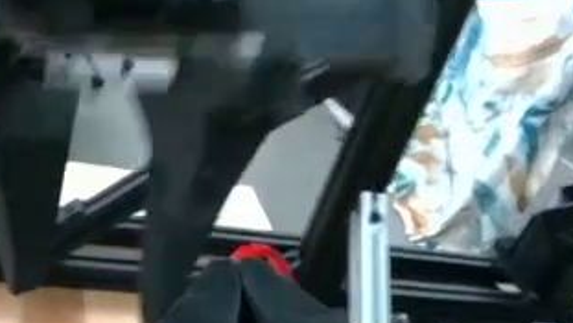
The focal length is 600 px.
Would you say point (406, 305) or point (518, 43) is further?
point (518, 43)

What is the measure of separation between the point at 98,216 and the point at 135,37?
27.4 cm

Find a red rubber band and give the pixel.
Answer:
[260, 253]

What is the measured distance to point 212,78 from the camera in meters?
0.147

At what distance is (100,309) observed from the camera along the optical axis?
40.9cm

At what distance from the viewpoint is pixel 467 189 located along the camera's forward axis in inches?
102.89

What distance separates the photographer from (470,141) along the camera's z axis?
2.663 meters

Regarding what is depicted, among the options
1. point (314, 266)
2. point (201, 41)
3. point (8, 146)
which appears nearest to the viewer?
point (201, 41)

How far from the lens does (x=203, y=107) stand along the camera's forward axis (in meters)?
0.150

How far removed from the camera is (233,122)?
162 millimetres

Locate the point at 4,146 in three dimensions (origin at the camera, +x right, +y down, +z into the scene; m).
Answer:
(-0.089, -0.005, 0.177)

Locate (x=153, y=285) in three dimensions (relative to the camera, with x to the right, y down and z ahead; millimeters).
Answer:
(-38, 35, 166)

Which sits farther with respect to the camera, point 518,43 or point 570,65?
point 518,43

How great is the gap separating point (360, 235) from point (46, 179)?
0.293 m

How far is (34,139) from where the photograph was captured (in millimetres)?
189

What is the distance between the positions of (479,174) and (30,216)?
2523 mm

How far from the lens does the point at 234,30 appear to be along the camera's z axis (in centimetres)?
14.1

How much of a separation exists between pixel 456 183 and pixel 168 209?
8.628ft
